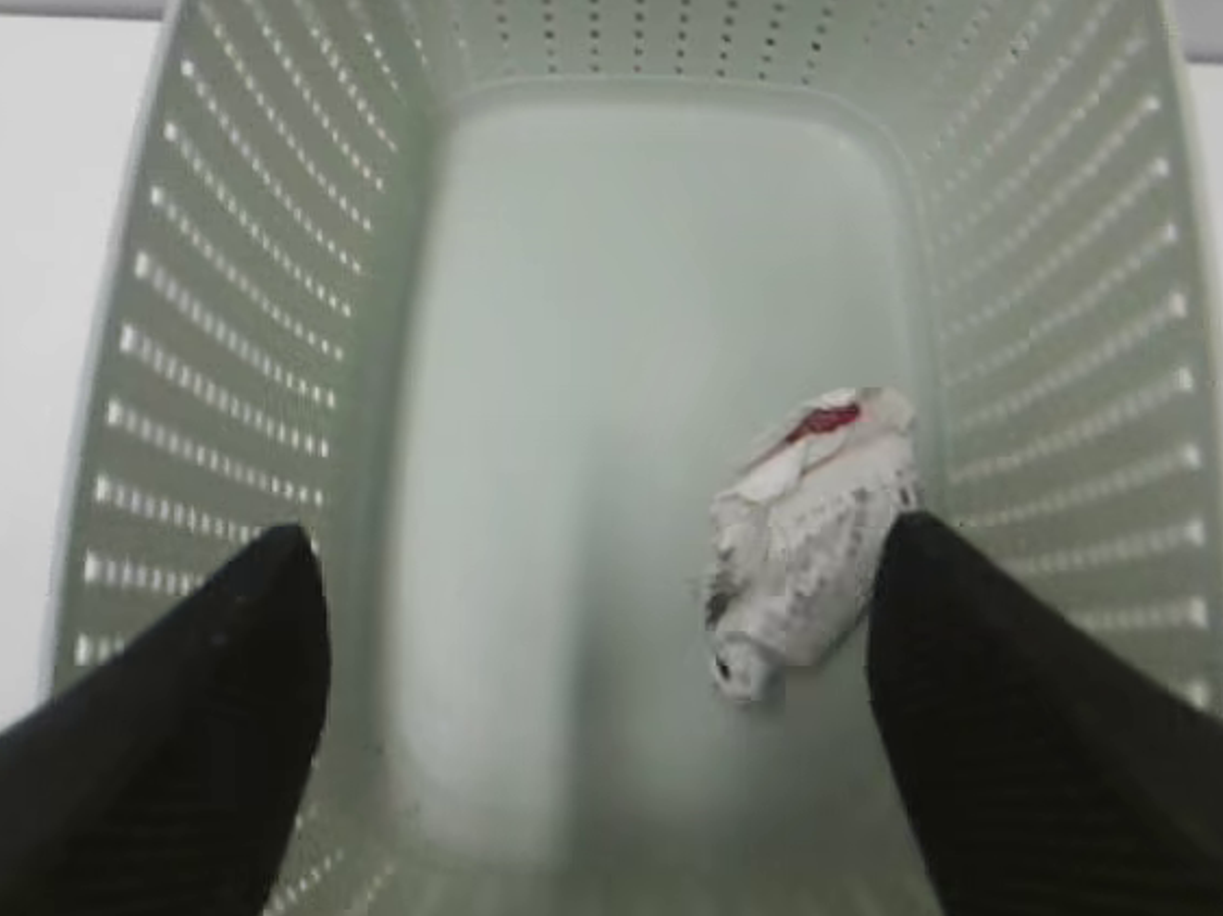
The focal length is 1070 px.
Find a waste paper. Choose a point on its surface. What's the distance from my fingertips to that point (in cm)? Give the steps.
Where the fingertips would meet: pixel (606, 606), depth ≈ 12.1 cm
Waste paper: pixel (806, 540), depth ≈ 21.7 cm
Forward = object depth - fingertip depth = 21.7 - 12.1 = 9.6 cm
Right of the fingertips ≈ 4.0 cm
Down from the fingertips ≈ 0.7 cm
Distance = √(forward² + right² + down²) = √(9.6² + 4.0² + 0.7²) = 10.4 cm
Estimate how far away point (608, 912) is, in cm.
19.5
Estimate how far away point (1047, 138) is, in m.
0.199
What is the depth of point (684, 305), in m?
0.238
